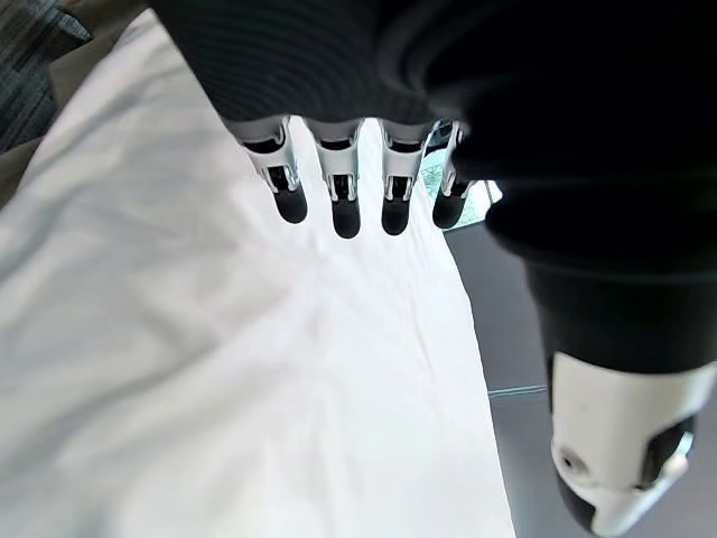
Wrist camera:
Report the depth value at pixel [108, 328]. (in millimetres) 126 mm
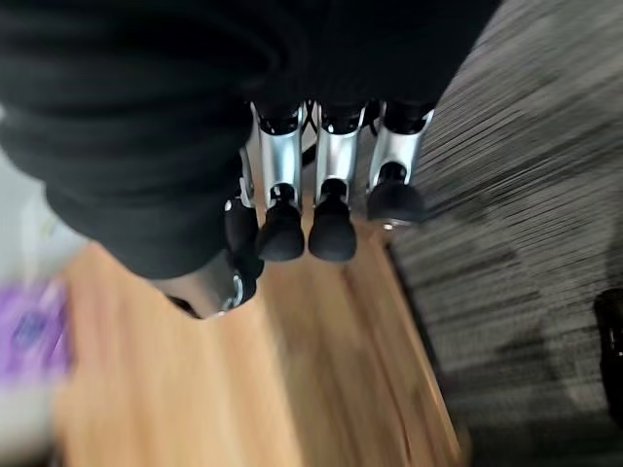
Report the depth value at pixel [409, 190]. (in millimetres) 114 mm
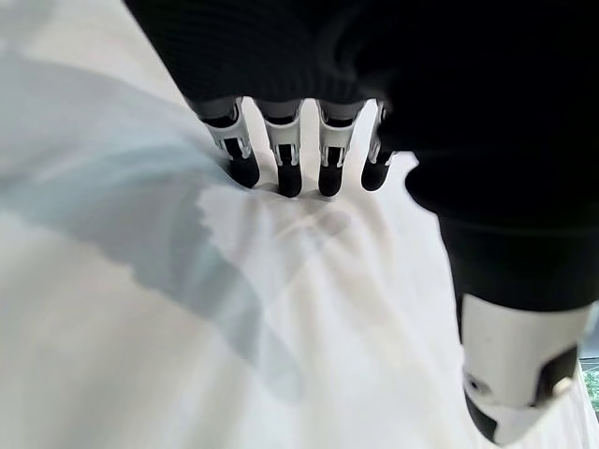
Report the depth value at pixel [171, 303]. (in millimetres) 97 mm
